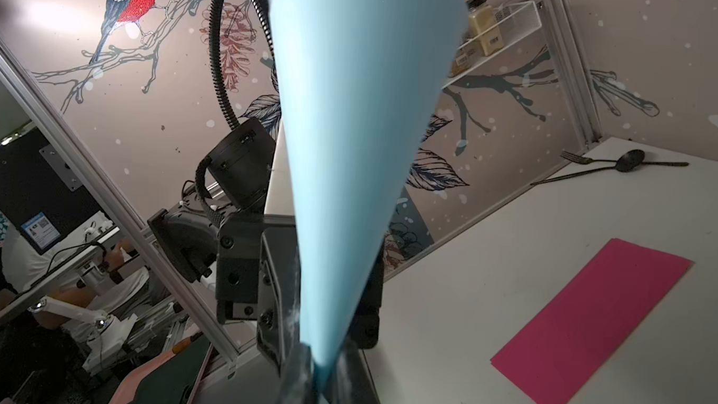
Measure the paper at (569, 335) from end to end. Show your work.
True span ≈ 29.6 cm
Edges: (521, 389), (650, 249)
Apparent span = √((650 − 521)² + (389 − 249)²) = 190 px
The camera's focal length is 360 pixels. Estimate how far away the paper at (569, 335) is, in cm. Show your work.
Distance = focal length × true span ÷ apparent span = 360 × 29.6 ÷ 190 = 56.1 cm
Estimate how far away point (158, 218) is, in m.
0.48
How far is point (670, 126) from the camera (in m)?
0.70
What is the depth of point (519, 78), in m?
0.84
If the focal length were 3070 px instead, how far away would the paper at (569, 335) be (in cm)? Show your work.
Distance = focal length × true span ÷ apparent span = 3070 × 29.6 ÷ 190 = 478.3 cm
